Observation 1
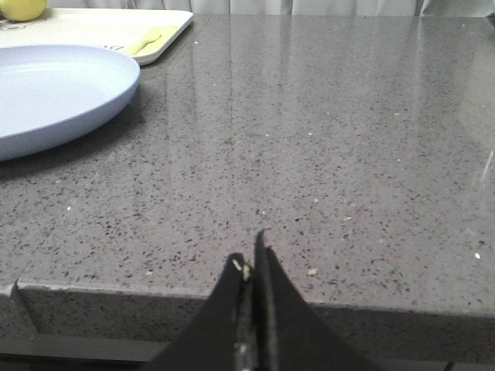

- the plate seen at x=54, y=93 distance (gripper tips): 33.5 cm
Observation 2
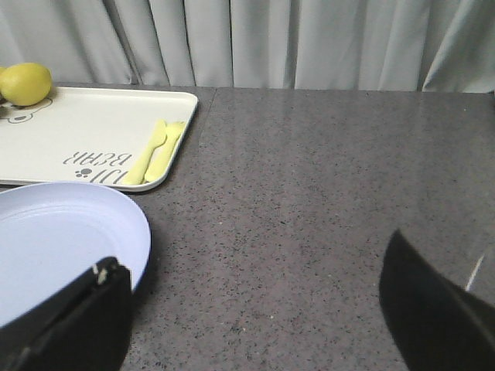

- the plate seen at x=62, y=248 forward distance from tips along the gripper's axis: 23.6 cm
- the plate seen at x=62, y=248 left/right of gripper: Left
